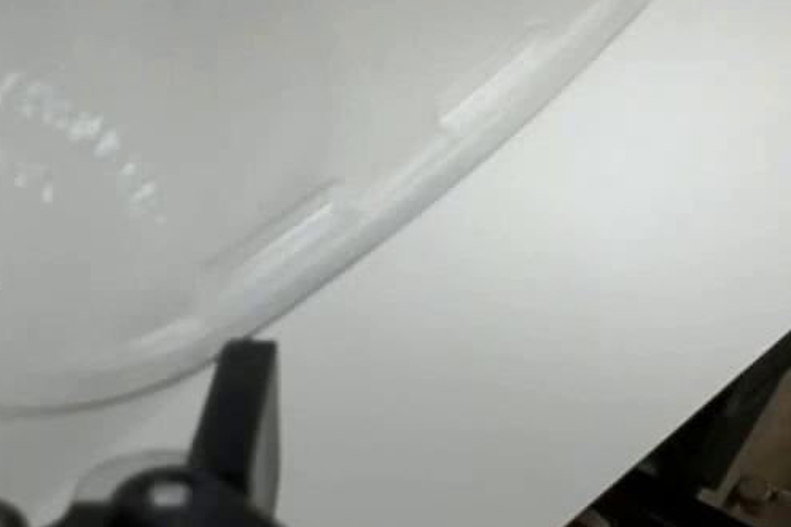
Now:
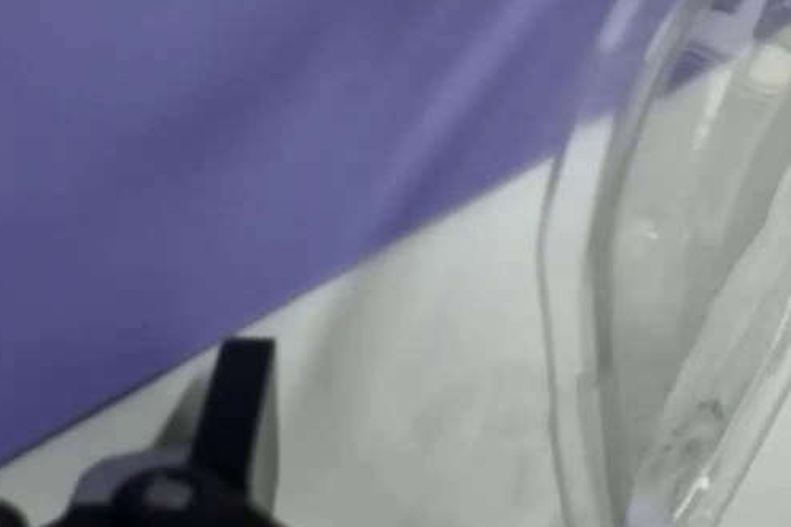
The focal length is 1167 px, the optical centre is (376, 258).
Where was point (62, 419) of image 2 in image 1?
out of view
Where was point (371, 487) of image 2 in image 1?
out of view
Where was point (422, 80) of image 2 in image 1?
out of view
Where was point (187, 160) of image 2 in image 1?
out of view
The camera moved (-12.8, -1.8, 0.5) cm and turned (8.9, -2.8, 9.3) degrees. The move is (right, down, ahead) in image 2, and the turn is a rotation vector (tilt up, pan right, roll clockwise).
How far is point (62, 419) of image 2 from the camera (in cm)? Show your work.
In image 1: out of view, so can't triangulate
Depth by eye ≈ 15.0 cm
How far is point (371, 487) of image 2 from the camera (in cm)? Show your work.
In image 1: out of view, so can't triangulate
Depth by eye ≈ 18.8 cm
